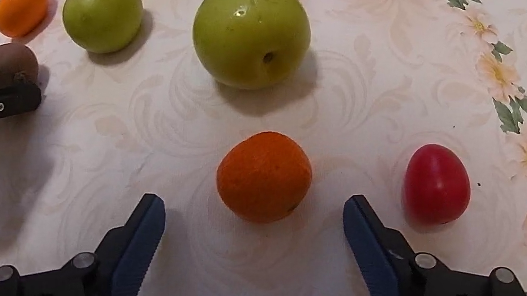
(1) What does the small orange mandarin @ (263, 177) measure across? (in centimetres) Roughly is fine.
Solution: The small orange mandarin @ (263, 177): about 3 centimetres.
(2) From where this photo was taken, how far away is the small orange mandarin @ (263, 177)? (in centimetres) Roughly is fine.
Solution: About 10 centimetres.
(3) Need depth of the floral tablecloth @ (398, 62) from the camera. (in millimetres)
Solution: It's roughly 153 millimetres from the lens.
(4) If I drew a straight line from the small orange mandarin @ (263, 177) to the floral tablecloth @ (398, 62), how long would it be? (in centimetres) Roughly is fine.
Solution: Roughly 11 centimetres in a straight line.
